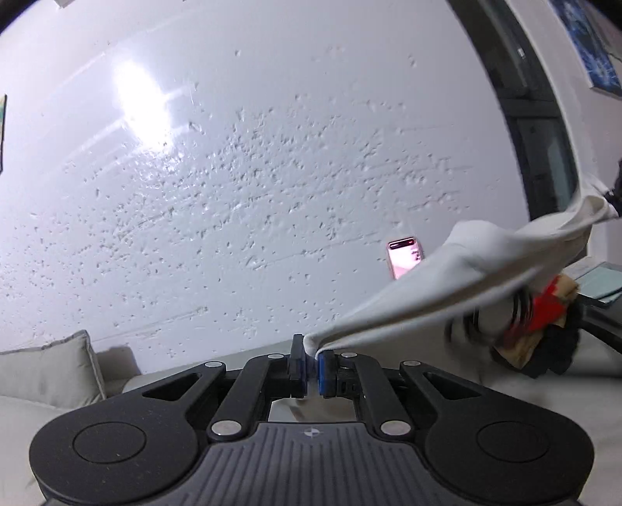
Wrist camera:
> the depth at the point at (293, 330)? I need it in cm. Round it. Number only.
69
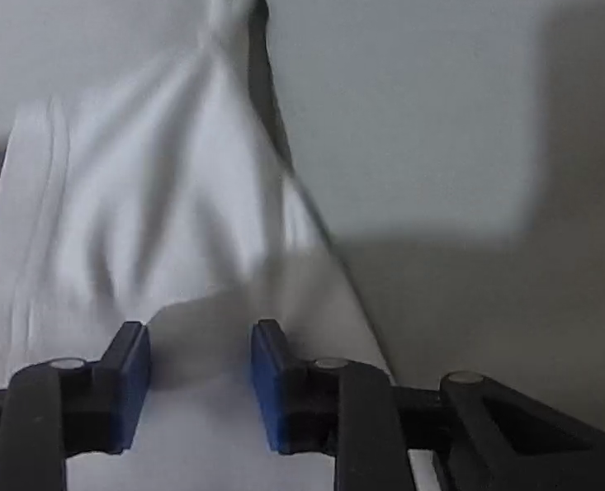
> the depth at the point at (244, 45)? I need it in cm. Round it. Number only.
22
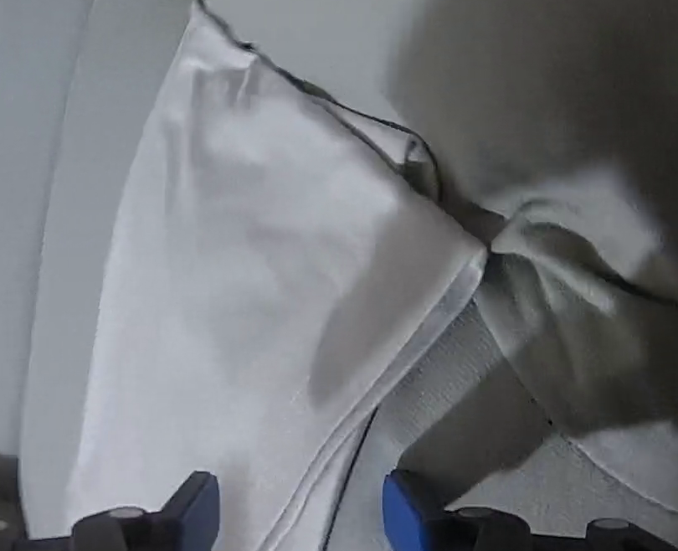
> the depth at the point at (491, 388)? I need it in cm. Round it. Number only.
16
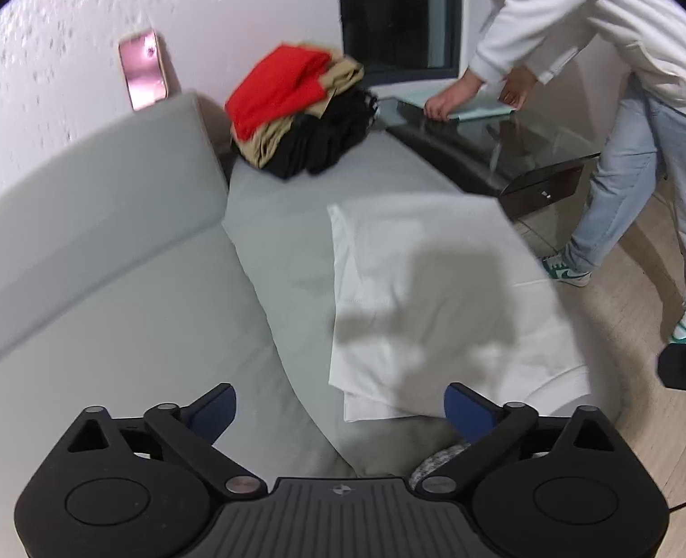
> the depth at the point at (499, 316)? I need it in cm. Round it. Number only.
29
